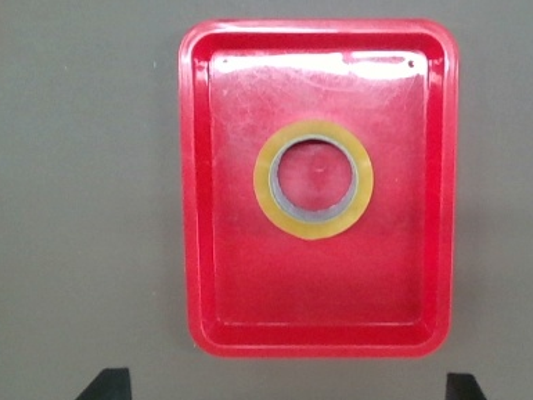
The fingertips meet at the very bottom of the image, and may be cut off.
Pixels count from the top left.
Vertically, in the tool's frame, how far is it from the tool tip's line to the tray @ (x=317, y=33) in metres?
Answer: Up 0.166 metres.
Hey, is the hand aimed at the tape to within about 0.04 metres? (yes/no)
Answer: Yes.
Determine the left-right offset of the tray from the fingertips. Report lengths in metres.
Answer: Right 0.004 metres.
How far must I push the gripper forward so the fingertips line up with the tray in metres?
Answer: 0.361 metres.
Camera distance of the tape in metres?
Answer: 0.548 metres.
